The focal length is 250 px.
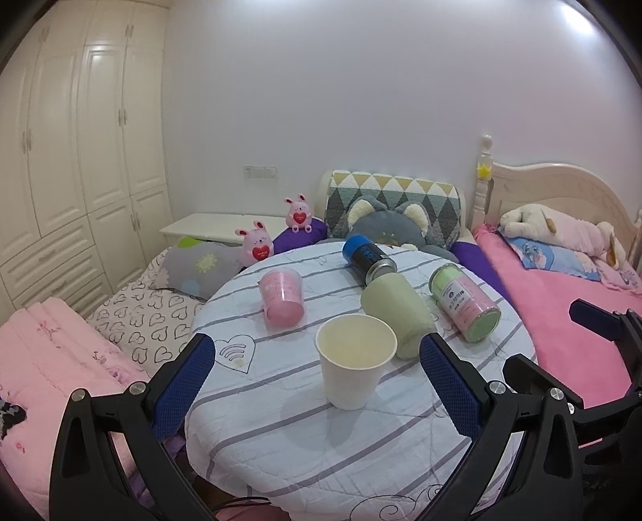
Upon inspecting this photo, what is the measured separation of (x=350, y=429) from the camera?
204 millimetres

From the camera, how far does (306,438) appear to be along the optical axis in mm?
196

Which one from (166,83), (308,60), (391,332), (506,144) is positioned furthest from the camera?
(166,83)

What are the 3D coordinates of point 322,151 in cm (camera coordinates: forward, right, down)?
(126.5, 3.4, -61.7)

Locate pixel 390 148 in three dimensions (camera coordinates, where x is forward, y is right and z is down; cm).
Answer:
(114.3, 38.8, -59.6)

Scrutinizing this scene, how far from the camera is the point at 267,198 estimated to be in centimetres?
150.7

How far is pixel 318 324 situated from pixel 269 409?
0.15 metres

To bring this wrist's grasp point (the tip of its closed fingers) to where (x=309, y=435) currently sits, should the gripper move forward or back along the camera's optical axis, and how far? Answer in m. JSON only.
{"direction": "forward", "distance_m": 0.068}

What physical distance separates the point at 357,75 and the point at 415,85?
30.5cm

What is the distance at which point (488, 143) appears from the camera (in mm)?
919

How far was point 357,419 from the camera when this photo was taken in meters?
0.22

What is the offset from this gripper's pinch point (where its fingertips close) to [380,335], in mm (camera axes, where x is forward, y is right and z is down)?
(97, 64, 35)

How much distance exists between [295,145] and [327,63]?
0.53 metres

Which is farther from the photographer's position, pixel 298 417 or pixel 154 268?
pixel 154 268

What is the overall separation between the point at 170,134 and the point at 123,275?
1140mm

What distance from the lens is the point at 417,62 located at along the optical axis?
0.86 metres

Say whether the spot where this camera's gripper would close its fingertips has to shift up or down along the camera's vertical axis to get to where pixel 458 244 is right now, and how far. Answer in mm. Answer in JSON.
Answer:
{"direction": "up", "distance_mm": 122}

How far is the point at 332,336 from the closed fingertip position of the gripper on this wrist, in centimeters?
11.3

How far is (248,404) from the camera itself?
0.23 m

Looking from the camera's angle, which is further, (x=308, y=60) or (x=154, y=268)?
(x=154, y=268)

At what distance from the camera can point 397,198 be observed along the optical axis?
3.553 feet

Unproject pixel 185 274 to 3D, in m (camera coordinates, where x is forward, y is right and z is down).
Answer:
(1.100, -0.641, 0.054)

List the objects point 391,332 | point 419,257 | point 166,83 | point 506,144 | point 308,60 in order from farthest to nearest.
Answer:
1. point 166,83
2. point 308,60
3. point 506,144
4. point 419,257
5. point 391,332

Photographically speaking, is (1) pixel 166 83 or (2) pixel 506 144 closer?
(2) pixel 506 144

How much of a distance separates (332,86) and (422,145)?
56.9cm

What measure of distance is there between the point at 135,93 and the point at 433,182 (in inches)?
83.25

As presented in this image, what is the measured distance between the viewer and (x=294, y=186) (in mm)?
1413
